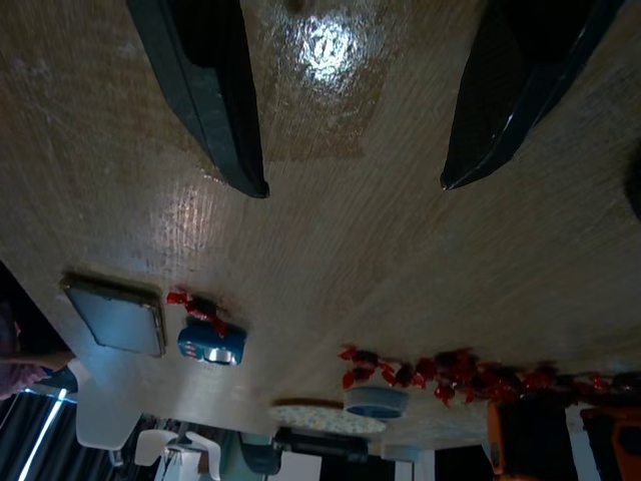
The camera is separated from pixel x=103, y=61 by 15.4 cm.
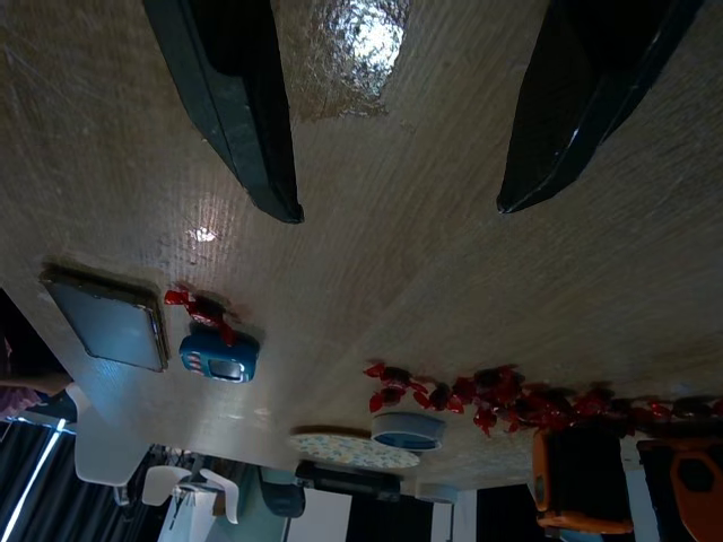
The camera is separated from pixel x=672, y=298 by 23.7 cm.
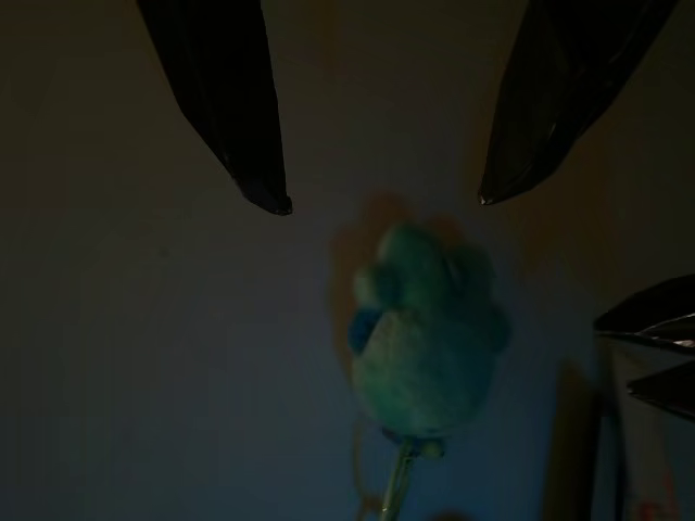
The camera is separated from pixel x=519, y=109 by 8.5 cm.
